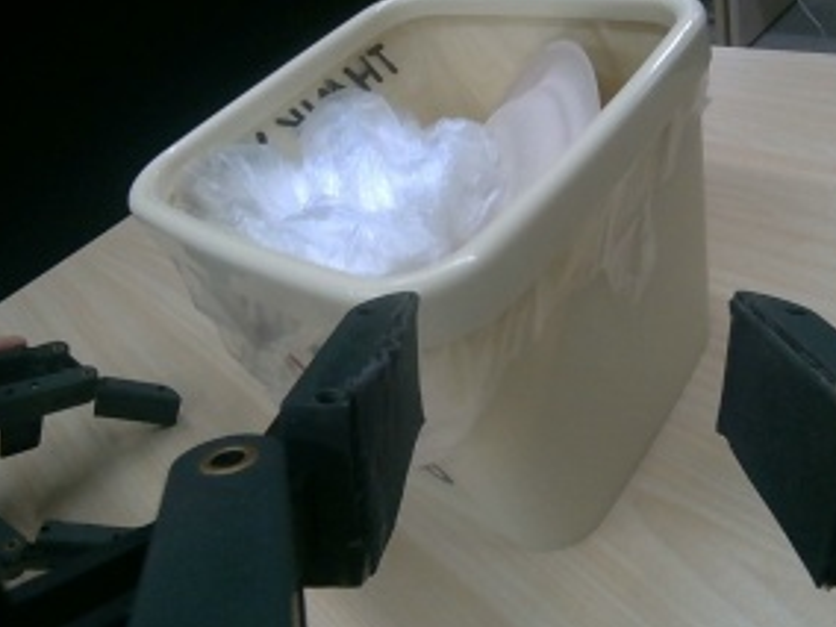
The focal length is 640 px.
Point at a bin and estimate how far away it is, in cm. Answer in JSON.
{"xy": [563, 301], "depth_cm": 17.3}
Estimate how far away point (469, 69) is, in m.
0.290
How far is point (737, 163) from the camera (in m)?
0.376
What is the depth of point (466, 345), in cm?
15.3
